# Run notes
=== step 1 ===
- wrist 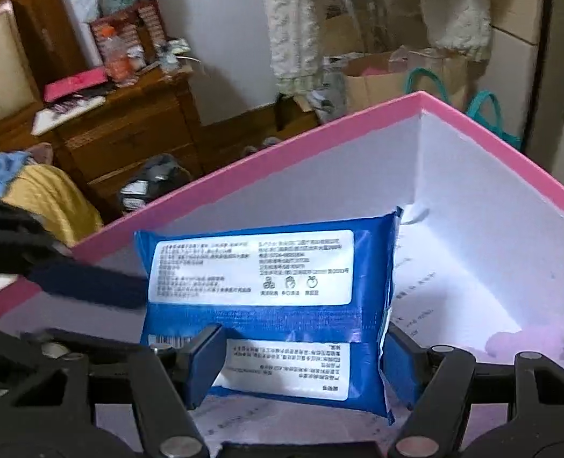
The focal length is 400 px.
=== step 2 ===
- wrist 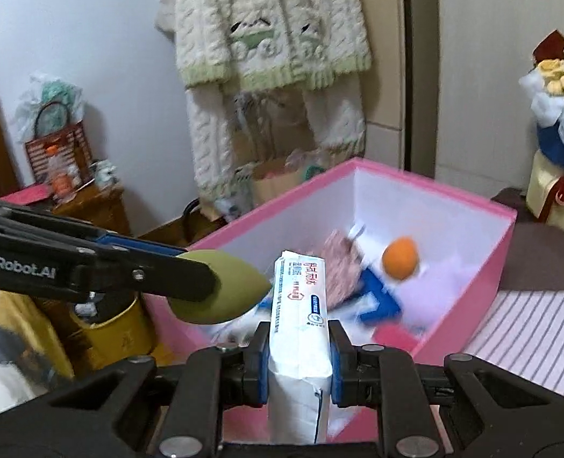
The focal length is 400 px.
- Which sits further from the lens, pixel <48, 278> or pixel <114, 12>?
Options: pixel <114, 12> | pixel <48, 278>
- pixel <114, 12>
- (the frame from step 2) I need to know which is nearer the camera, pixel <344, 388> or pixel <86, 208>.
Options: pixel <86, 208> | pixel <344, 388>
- pixel <344, 388>
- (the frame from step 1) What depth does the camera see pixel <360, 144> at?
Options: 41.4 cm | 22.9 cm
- 22.9 cm
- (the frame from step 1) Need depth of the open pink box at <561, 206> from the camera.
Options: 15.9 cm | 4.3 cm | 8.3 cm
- 15.9 cm
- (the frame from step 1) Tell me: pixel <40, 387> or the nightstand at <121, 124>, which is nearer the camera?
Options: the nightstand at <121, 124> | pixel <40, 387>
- pixel <40, 387>
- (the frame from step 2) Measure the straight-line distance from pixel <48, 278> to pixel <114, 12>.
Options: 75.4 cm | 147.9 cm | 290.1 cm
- 147.9 cm
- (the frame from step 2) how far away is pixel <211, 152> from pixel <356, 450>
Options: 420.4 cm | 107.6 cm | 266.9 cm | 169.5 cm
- 107.6 cm
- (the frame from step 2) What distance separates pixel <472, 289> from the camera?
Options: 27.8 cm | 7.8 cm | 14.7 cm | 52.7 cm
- 27.8 cm
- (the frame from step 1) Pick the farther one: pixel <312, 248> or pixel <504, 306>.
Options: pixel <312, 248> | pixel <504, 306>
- pixel <504, 306>
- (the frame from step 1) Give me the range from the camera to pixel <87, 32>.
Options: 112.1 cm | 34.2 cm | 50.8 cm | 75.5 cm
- 112.1 cm
